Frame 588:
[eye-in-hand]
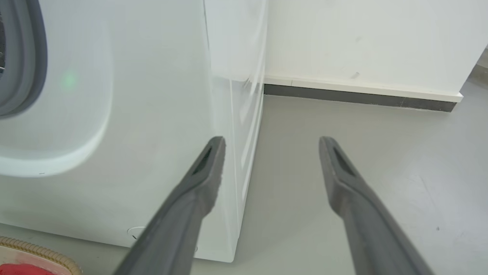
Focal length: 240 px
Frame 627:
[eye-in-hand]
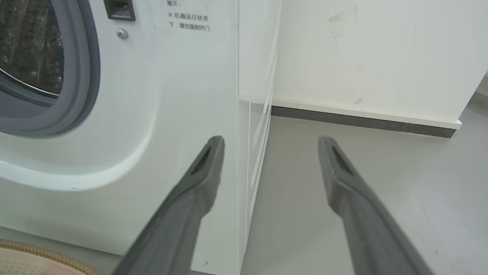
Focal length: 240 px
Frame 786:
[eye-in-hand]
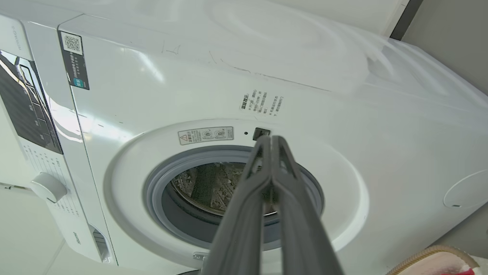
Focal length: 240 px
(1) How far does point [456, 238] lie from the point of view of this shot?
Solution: 17.9 inches
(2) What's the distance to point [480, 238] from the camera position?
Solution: 16.2 inches
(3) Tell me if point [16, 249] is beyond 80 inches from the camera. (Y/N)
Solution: N
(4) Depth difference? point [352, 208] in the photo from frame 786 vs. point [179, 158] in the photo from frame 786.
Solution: 2.4 inches
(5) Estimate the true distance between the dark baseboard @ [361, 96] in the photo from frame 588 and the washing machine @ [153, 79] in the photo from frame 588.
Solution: 30.5 inches
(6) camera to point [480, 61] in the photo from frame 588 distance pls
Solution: 38.0 inches
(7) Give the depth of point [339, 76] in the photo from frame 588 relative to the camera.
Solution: 30.0 inches
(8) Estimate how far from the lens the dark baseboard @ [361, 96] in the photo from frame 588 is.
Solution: 31.0 inches
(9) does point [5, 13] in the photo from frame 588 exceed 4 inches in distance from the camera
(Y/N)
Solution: Y
